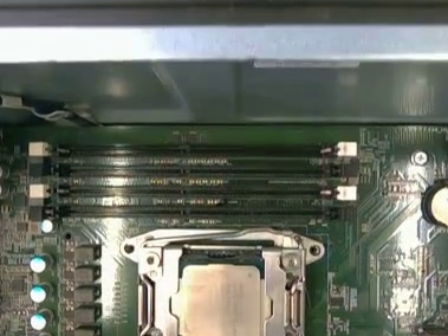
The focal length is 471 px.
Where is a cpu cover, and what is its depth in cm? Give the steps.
Pixel: (295, 303)
Endpoints: (137, 304), (304, 304)
Span in pixels = 304 - 137 = 167 px
True span ≈ 8.3 cm
Distance = focal length × true span / span in pixels = 471 × 8.3 / 167 = 23.4 cm
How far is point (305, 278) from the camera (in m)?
0.237
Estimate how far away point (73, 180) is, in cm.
23.8
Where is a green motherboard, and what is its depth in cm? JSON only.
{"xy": [380, 303], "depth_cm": 23.6}
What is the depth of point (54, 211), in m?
0.228
